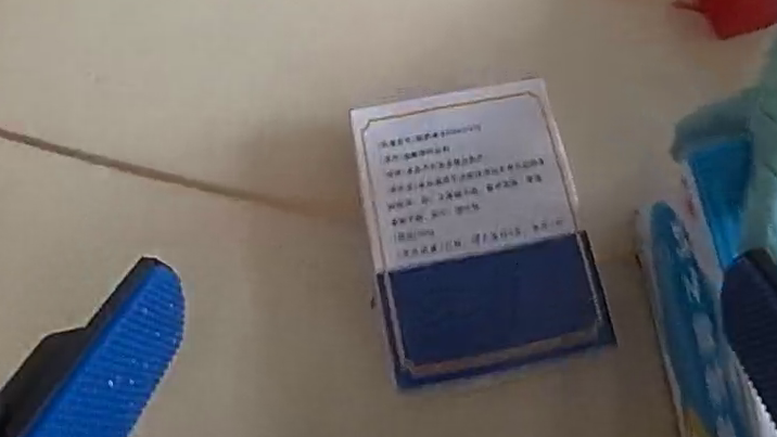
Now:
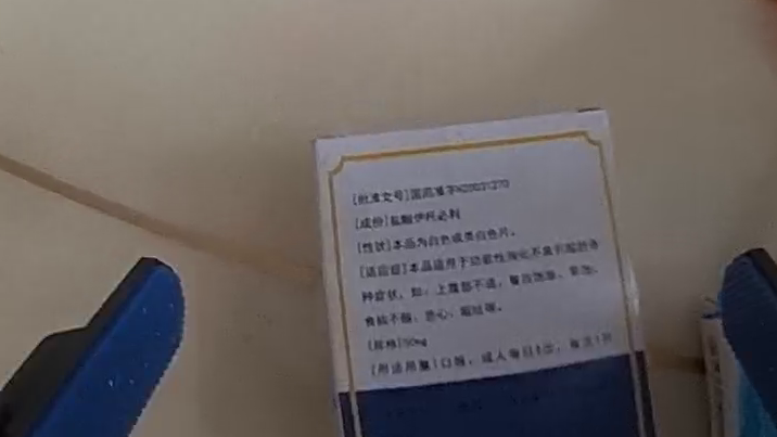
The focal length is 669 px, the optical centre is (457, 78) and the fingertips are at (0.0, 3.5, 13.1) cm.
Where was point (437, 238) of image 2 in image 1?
[435, 164]
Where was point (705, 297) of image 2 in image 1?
[634, 210]
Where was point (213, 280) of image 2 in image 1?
[281, 225]
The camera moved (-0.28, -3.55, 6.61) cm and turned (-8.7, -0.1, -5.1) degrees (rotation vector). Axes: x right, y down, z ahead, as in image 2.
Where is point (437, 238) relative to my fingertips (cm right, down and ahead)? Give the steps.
In image 1: (435, 164)
Lens distortion: small
Without the rotation = (435, 164) rotated by (8.7, 0.1, 5.1) degrees = (433, 60)
Disparity in y = 60 - 238 = -178 px
Pixels from centre = 60 - 78 = -18 px
Depth = (focal length * move down - pixels from centre * move ahead) / disparity = (669 * (-3.55) - (-18) * 6.61) / (-178) = (-2374.95 - (-118.98)) / (-178) = -2255.97 / (-178) = 12.7 cm
Right of the camera = (x - centre x) * depth / focal length = (437 - 457) * 12.7 / 669 = -0.4 cm
Down from the camera = (y - centre y) * depth / focal length = (238 - 78) * 12.7 / 669 = 3.0 cm
From the fingertips = (right, down, depth) - fingertips = (-0.4, 3.0, 12.7) - (0.0, 3.5, 13.1) = (-0.4, -0.5, -0.4) cm
Would the fingertips close on that exact spot? yes
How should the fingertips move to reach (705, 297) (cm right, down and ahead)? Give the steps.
In image 1: (634, 210)
Lens distortion: large, but it mostly cancels out here
Without the rotation = (634, 210) rotated by (8.7, 0.1, 5.1) degrees = (624, 122)
Disparity in y = 122 - 297 = -175 px
Pixels from centre = 122 - 78 = 44 px
Depth = (focal length * move down - pixels from centre * move ahead) / disparity = (669 * (-3.55) - 44 * 6.61) / (-175) = (-2374.95 - 290.84) / (-175) = -2665.79 / (-175) = 15.2 cm
Right of the camera ~ 6.2 cm
Down from the camera ~ 5.5 cm
From the fingertips = (right, down, depth) - fingertips = (6.2, 5.5, 15.2) - (0.0, 3.5, 13.1) = (6.2, 2.0, 2.1) cm
Would the fingertips close on that exact spot? no
